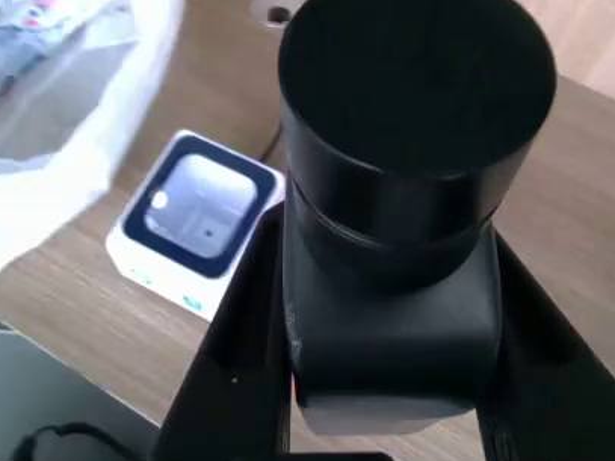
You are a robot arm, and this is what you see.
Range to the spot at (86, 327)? 366 mm.
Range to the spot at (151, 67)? 424 mm.
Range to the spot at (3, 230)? 367 mm.
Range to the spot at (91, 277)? 386 mm.
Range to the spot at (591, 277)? 392 mm.
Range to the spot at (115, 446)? 900 mm.
